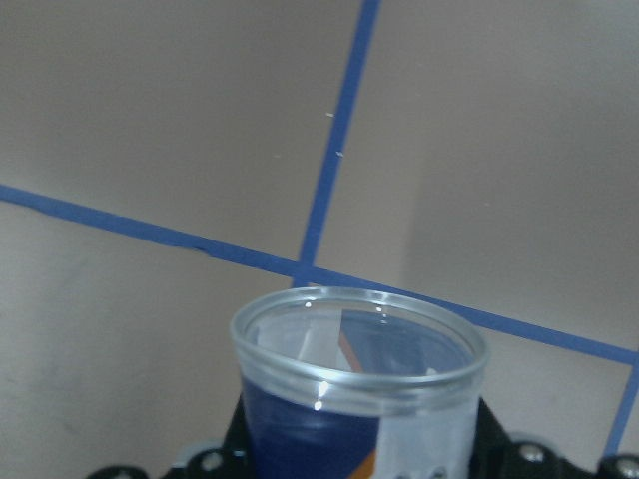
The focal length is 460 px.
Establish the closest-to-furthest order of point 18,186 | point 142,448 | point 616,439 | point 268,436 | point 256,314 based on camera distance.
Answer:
point 268,436
point 256,314
point 18,186
point 142,448
point 616,439

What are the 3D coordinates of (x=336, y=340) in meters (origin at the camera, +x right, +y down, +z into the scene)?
(0.007, 0.041, 0.190)

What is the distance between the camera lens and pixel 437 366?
0.717 feet

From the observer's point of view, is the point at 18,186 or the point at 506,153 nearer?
the point at 18,186

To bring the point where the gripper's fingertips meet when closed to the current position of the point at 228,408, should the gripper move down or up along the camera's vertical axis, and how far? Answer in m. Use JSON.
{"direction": "down", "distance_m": 0.043}

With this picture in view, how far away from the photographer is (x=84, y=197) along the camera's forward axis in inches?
10.07

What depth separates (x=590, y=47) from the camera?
0.280 meters

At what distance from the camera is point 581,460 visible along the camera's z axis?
0.311m

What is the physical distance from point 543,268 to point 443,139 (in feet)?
0.344

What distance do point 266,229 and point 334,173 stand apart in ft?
0.170

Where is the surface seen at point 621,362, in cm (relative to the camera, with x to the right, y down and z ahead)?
(20.0, 8.1, 30.7)

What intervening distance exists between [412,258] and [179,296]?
0.460ft

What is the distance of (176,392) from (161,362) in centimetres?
2.0

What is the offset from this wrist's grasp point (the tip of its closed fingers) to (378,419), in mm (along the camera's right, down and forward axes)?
(6, -3, -18)

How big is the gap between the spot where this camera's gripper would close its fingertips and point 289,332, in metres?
0.036

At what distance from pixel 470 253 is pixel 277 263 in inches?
4.69

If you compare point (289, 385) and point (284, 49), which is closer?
point (289, 385)

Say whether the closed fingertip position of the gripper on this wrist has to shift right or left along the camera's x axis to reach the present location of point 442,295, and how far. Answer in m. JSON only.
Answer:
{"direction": "right", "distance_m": 0.063}

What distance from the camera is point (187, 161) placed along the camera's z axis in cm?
26.0

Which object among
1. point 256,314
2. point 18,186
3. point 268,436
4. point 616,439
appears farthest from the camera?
point 616,439

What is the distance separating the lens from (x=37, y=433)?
267 millimetres

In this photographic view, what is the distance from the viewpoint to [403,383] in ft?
0.478

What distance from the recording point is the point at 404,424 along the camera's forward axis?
0.474 ft

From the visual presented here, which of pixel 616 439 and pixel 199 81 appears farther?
pixel 616 439

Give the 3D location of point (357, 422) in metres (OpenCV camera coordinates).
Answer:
(0.011, 0.054, 0.137)

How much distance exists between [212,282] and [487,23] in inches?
8.72

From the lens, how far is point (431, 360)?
21.6cm
